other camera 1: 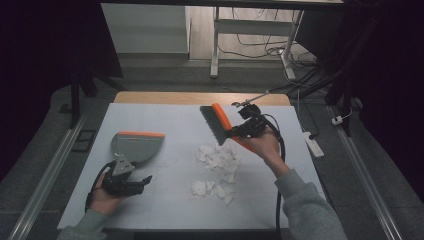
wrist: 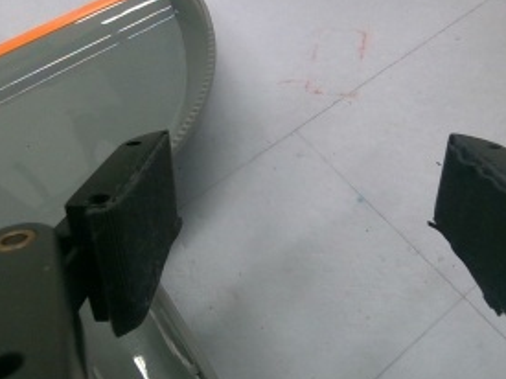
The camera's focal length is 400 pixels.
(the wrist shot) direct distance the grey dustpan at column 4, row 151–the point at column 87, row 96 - 44 millimeters
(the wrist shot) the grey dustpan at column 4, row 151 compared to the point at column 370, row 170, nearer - the point at column 370, row 170
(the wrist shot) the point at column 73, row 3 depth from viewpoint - 235 millimeters
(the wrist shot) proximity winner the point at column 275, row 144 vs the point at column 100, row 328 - the point at column 100, row 328
